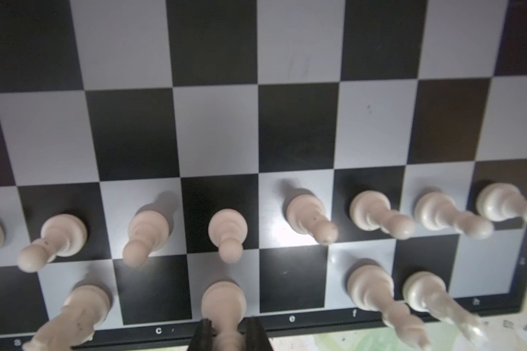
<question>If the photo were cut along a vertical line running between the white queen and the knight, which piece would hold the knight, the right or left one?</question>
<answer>left</answer>
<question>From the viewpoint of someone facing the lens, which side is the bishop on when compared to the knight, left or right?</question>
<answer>left</answer>
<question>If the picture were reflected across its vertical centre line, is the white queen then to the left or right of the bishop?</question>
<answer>right</answer>
